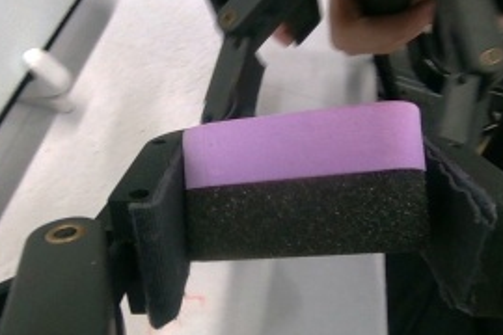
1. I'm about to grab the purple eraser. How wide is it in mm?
16
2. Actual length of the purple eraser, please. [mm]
57
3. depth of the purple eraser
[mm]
94
